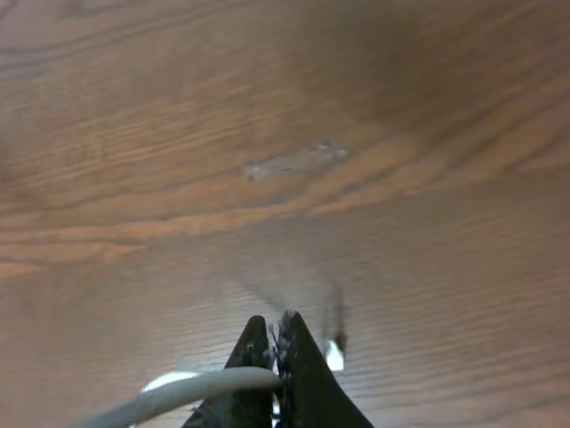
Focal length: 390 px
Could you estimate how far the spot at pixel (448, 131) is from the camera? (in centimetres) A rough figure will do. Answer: 29
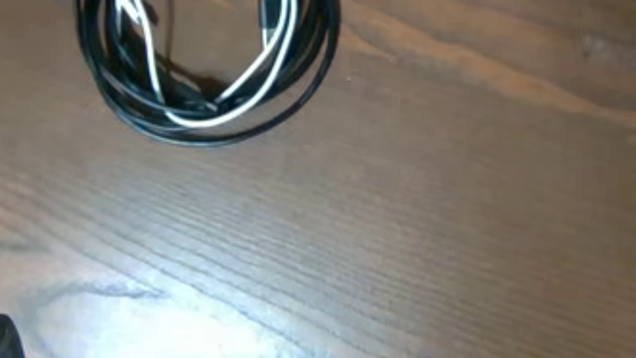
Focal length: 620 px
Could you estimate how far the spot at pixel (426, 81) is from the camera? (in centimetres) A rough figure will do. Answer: 36
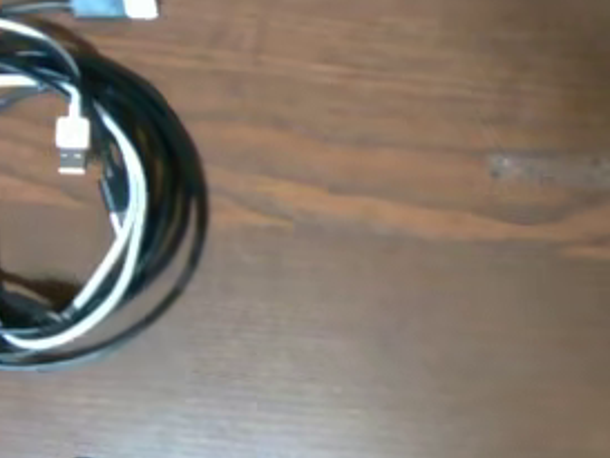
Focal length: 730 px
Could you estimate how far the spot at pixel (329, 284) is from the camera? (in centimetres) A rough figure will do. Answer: 38
